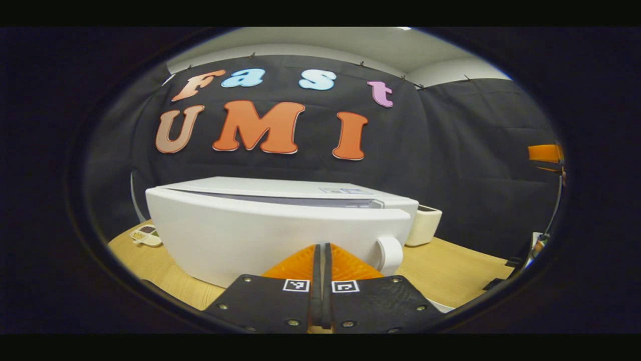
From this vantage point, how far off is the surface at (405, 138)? 84.2 cm
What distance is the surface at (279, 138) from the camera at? 65.9 cm
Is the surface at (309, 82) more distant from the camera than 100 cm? no
